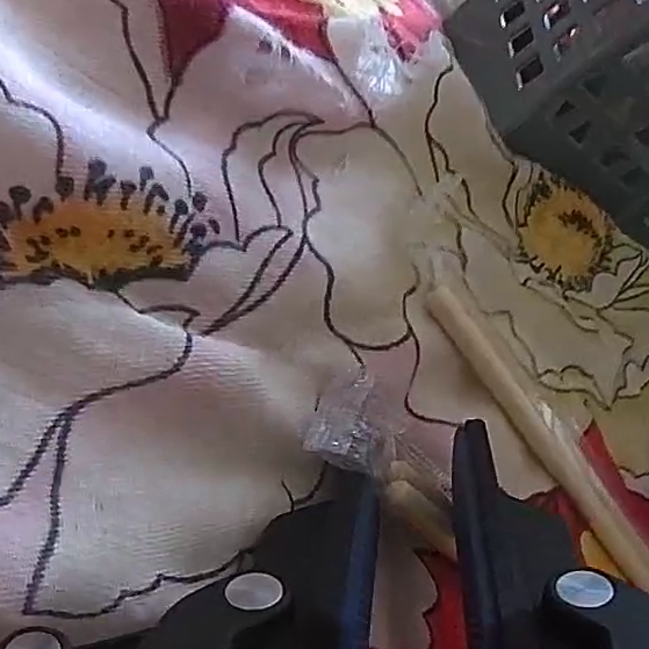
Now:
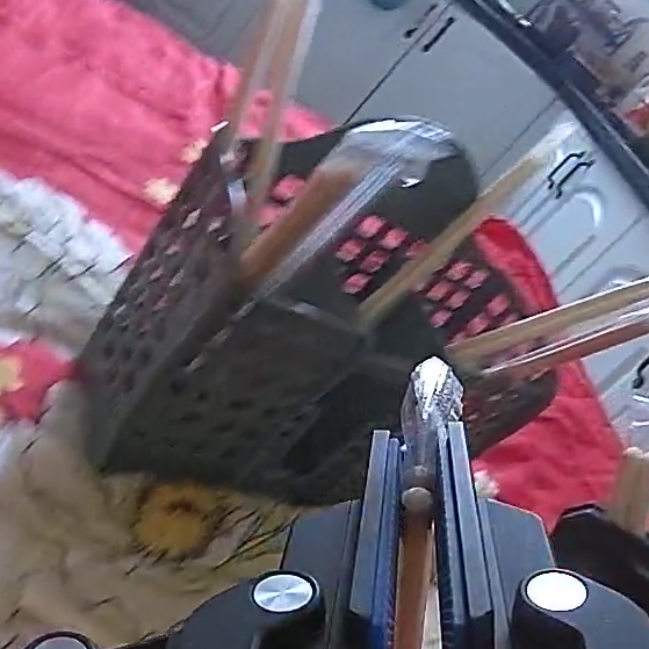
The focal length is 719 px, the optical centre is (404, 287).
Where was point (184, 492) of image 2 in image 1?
[582, 205]
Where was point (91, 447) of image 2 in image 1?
[492, 112]
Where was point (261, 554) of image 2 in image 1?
[639, 309]
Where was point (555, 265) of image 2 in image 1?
out of view
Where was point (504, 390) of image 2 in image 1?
out of view
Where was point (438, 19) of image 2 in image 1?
out of view
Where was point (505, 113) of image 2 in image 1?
out of view
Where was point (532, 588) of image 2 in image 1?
on the gripper
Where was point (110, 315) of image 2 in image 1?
out of view
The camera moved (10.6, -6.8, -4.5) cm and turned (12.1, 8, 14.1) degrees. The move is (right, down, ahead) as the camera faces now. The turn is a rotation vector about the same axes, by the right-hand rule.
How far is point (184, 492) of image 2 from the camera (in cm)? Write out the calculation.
Match in image 1: (582, 205)
Lens distortion: too large to triangulate
Depth by eye ≈ 26.2 cm
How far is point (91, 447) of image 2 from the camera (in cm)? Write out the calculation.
Match in image 1: (492, 112)
Lens distortion: too large to triangulate
Depth by eye ≈ 24.9 cm
